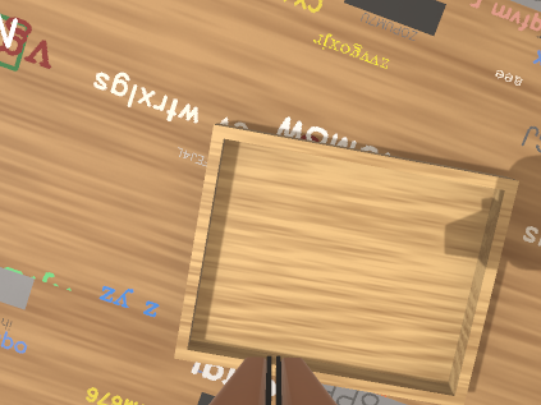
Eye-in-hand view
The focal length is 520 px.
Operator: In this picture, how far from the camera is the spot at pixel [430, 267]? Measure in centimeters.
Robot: Approximately 22.2 centimeters.
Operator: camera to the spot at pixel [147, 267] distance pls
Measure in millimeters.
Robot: It's 226 millimeters away.
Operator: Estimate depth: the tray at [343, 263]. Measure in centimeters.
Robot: I'd say 22.2 centimeters.
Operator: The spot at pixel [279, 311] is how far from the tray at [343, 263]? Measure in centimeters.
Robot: That's roughly 3.4 centimeters.
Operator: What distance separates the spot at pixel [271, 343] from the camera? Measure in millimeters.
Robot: Depth: 229 millimeters.
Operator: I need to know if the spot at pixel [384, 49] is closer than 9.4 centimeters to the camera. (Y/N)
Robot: N
